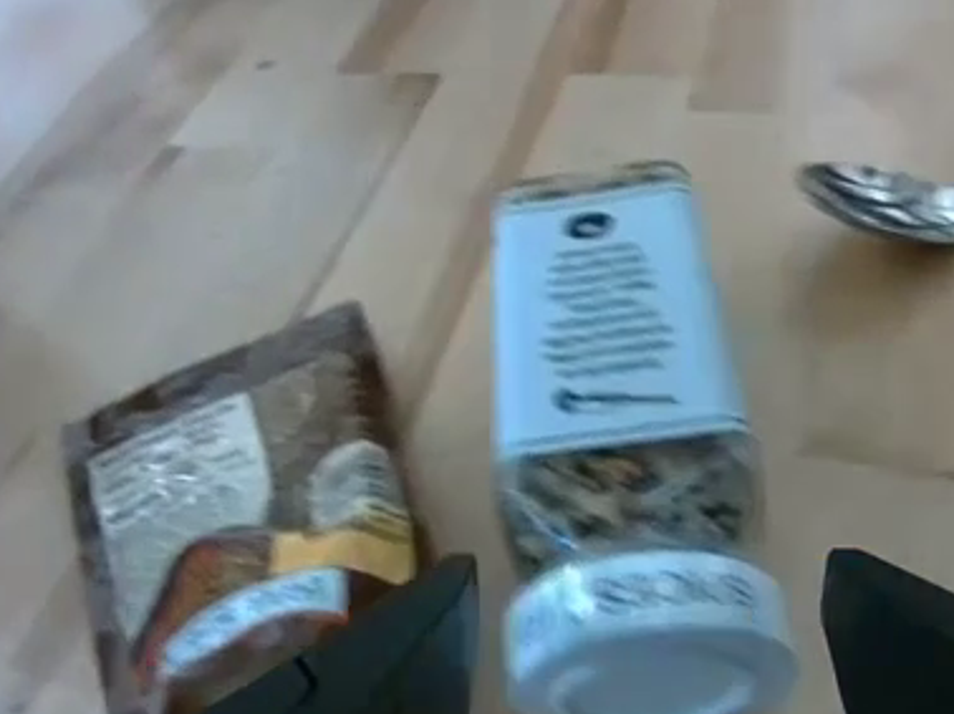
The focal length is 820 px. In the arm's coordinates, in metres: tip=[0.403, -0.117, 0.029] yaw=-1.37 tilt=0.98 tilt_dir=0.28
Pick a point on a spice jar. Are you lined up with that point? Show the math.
Spice jar: at (647, 624)
Going straight down, the gripper lands at: (653, 592)
Offset right in the image ≈ -0.001 m
Offset up in the image ≈ -0.005 m
Image right, in the arm's axes = (cos(yaw), sin(yaw)) = (cos(-1.37), sin(-1.37)) = (0.199, -0.980)
Image up, in the arm's axes = (-sin(yaw), cos(yaw)) = (0.980, 0.199)
Move = offset right × image right + offset up × image up = -0.001 × (0.199, -0.980) + (-0.005) × (0.980, 0.199) = (-0.005, 0.000) m
Goal = tip + move = (0.403, -0.117) + (-0.005, 0.000) = (0.398, -0.117) m
Length of the move = √((-0.005)² + 0.000²) = 0.005 m
Lined up (within 0.02 m)? 0.005 < 0.02, so yes
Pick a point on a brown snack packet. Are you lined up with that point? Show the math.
Brown snack packet: at (248, 538)
Going straight down, the gripper lands at: (653, 592)
Offset right in the image ≈ -0.071 m
Offset up in the image ≈ 0.022 m
Image right, in the arm's axes = (cos(yaw), sin(yaw)) = (cos(-1.37), sin(-1.37)) = (0.199, -0.980)
Image up, in the arm's axes = (-sin(yaw), cos(yaw)) = (0.980, 0.199)
Move = offset right × image right + offset up × image up = -0.071 × (0.199, -0.980) + 0.022 × (0.980, 0.199) = (0.007, 0.074) m
Goal = tip + move = (0.403, -0.117) + (0.007, 0.074) = (0.410, -0.043) m
Length of the move = √(0.007² + 0.074²) = 0.074 m
Lined up (within 0.02 m)? 0.074 ≥ 0.02, so no
